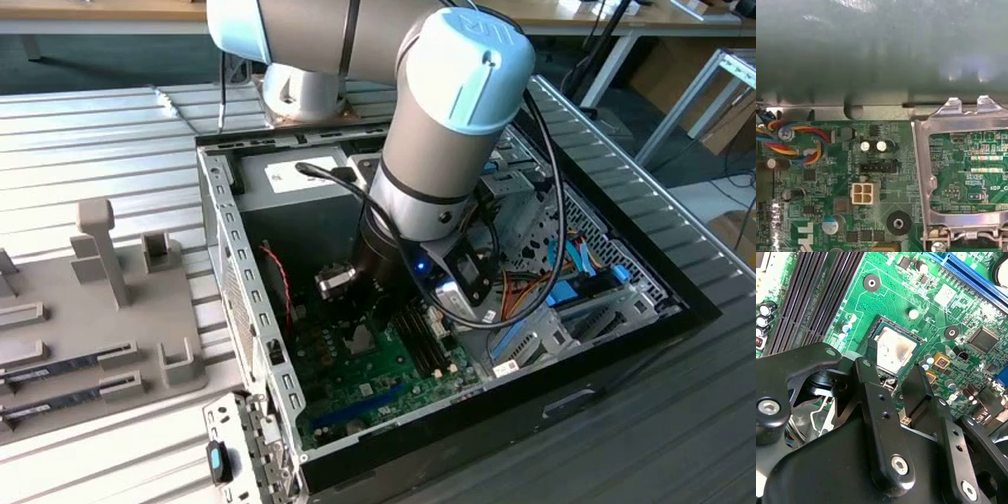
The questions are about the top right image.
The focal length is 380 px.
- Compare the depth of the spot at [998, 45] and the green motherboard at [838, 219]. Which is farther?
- the green motherboard at [838, 219]
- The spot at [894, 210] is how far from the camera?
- 18.5cm
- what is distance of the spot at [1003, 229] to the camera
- 16.7cm
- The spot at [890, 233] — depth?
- 18.5cm
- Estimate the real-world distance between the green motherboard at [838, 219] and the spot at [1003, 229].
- 7.9cm
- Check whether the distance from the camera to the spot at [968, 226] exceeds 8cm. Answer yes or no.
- yes
